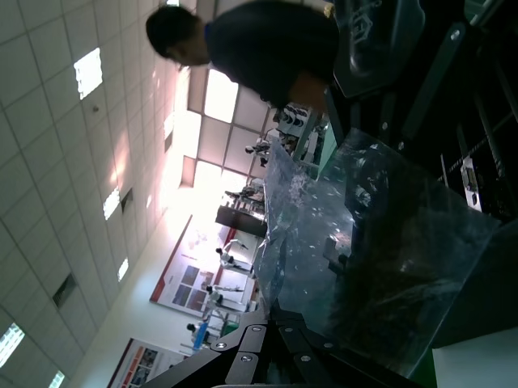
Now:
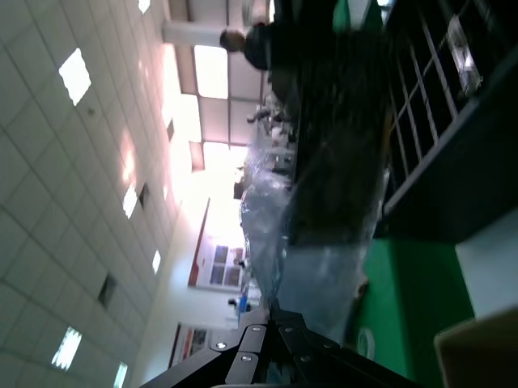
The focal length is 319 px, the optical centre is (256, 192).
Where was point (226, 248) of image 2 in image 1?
[196, 270]
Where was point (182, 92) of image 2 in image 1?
[188, 108]
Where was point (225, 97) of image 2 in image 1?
[228, 121]
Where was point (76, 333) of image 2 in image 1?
[19, 331]
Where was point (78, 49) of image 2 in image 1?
[97, 48]
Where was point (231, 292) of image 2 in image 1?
[192, 316]
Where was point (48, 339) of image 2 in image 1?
out of view
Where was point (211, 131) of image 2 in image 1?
[208, 151]
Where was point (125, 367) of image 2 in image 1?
[61, 377]
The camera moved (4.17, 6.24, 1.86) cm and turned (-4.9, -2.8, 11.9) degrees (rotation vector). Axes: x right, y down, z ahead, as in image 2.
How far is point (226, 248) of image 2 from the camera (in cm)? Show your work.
In image 1: (196, 270)
Lens distortion: small
With the camera's turn undone = (196, 270) rotated by (4.9, 2.8, -11.9) degrees = (227, 250)
Shift in y = 250 - 248 = 2 px, too small to triangulate
Depth ≈ 814.7 cm
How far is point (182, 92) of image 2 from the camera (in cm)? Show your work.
In image 1: (188, 108)
Lens distortion: small
With the camera's turn undone = (188, 108) rotated by (4.9, 2.8, -11.9) degrees = (184, 94)
Shift in x = 184 - 182 = 2 px, too small to triangulate
Depth ≈ 809.6 cm
